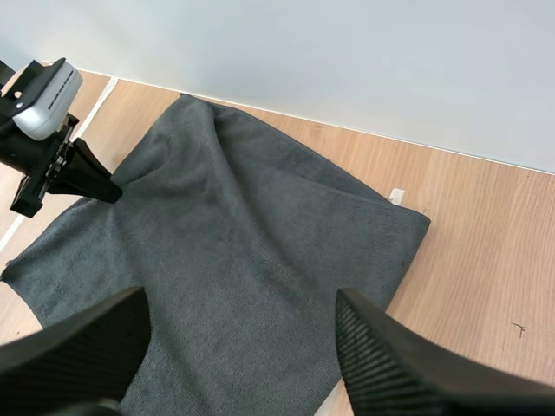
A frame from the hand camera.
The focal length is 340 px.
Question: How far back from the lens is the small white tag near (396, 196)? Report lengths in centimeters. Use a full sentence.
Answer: In camera coordinates, the small white tag near (396, 196) has a depth of 34.7 cm.

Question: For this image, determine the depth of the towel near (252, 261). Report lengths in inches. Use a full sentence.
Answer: From where the picture was taken, the towel near (252, 261) is about 14.0 in away.

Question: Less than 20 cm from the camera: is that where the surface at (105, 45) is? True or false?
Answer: false

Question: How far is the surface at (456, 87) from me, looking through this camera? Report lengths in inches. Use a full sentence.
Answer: Along the camera's viewing axis, the surface at (456, 87) is 10.8 in out.

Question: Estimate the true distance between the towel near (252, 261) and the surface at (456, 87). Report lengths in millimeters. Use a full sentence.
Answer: The real-world distance between the towel near (252, 261) and the surface at (456, 87) is approximately 245 mm.

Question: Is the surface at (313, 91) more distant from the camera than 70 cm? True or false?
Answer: false

